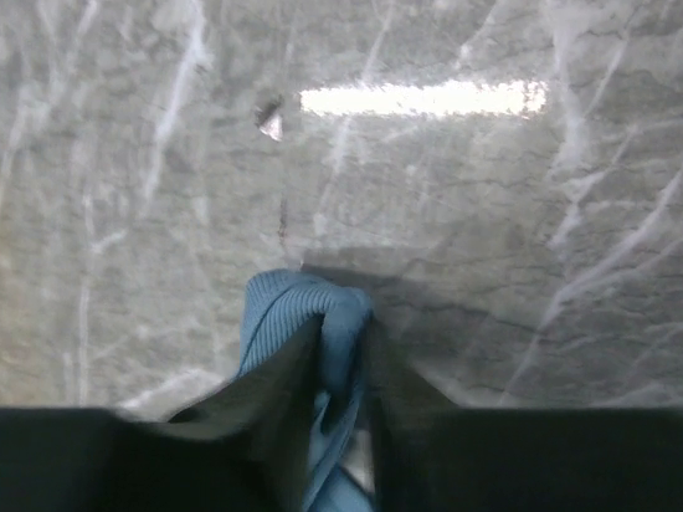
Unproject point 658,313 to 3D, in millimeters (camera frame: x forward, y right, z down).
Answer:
(118, 79, 14)

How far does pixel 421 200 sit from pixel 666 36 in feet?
0.23

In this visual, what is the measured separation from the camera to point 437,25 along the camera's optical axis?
0.425 ft

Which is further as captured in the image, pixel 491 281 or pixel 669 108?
pixel 491 281

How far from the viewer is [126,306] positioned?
0.750 feet

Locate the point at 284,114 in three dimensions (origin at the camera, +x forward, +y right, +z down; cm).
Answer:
(16.0, -1.8, -4.6)

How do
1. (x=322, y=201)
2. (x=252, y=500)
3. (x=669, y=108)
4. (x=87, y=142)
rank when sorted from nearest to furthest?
(x=252, y=500) → (x=669, y=108) → (x=322, y=201) → (x=87, y=142)

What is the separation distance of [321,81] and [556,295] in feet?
0.31

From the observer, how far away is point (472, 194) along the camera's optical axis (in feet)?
0.44

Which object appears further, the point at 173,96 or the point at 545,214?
the point at 173,96

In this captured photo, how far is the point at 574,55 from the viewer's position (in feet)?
0.38

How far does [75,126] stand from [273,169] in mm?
108

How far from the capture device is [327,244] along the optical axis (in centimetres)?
16.4

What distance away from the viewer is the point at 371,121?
14.5cm

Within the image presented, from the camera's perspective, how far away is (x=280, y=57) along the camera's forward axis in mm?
156

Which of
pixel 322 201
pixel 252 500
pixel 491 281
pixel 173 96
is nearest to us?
pixel 252 500

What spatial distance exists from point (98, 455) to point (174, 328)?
0.19m

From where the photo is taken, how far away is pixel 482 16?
0.405ft

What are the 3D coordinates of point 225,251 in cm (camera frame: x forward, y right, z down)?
(18.8, -4.4, -0.2)

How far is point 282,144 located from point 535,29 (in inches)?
3.27

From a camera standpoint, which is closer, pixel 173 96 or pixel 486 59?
pixel 486 59

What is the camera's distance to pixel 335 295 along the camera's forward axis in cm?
14.8

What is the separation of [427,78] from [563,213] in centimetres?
5.1
